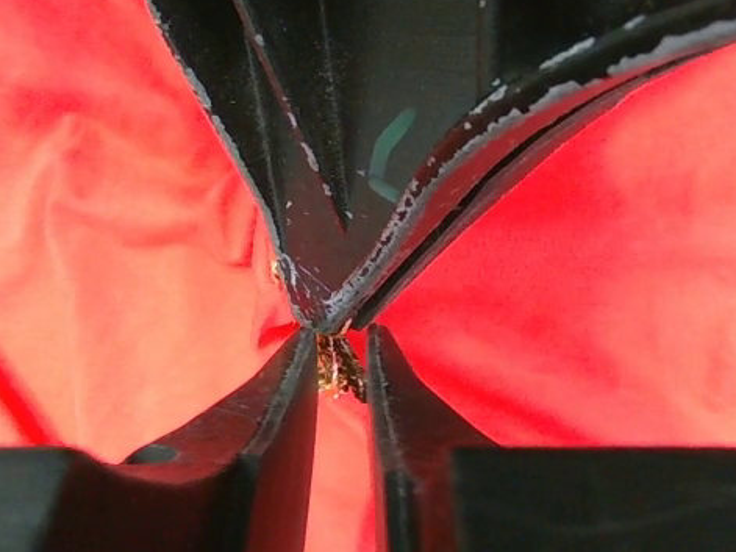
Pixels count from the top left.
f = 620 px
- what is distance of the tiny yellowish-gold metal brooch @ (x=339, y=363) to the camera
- 14.3 cm
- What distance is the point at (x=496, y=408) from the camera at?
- 20.1 cm
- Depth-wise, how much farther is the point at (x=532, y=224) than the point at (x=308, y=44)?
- 10.5 cm
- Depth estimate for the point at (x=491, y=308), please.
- 19.8 cm
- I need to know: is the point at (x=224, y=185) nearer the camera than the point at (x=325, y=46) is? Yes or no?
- no
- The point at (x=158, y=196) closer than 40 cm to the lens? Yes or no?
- yes
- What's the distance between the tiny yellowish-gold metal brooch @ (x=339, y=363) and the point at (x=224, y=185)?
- 8.3 cm
